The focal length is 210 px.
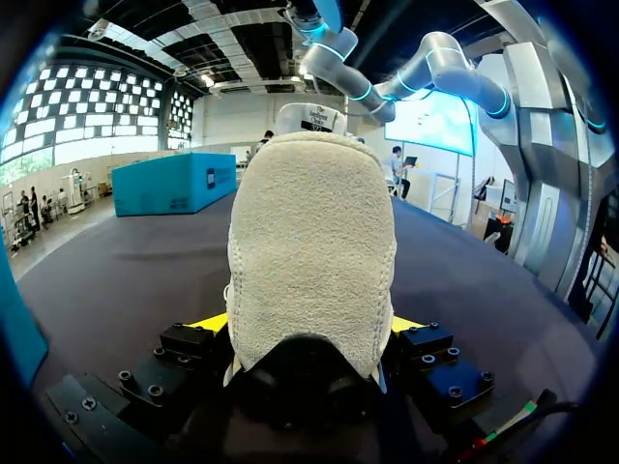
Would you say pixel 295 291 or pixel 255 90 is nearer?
pixel 295 291

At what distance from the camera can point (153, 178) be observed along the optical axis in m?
0.374

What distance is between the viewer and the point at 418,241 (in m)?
0.321

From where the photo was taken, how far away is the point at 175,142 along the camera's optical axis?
491.3cm

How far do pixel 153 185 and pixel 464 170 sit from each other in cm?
374.7

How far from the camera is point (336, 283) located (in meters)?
0.067

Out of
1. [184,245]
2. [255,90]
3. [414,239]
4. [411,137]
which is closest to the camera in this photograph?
[184,245]

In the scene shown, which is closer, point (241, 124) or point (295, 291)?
point (295, 291)

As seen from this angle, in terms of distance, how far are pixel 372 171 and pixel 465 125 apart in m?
2.322

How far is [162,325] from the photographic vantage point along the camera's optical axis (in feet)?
0.393

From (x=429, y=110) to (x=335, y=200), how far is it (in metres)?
2.226

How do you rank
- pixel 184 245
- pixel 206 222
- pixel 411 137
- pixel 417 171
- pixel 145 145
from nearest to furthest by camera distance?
1. pixel 184 245
2. pixel 206 222
3. pixel 411 137
4. pixel 417 171
5. pixel 145 145

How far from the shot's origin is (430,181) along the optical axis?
3.114 metres

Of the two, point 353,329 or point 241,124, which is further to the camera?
point 241,124

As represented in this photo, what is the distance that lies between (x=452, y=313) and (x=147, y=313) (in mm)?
273

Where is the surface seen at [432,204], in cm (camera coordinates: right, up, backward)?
(204.1, 52.8, -287.6)

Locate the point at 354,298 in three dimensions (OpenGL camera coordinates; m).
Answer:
(0.016, -0.021, -0.067)

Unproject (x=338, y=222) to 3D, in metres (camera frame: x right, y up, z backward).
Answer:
(0.010, 0.005, -0.067)

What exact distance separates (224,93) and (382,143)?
17.607ft

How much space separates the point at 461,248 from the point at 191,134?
765.3cm

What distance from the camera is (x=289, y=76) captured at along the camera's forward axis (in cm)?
449.9

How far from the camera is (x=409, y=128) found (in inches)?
63.35

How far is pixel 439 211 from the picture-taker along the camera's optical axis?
298.6 cm
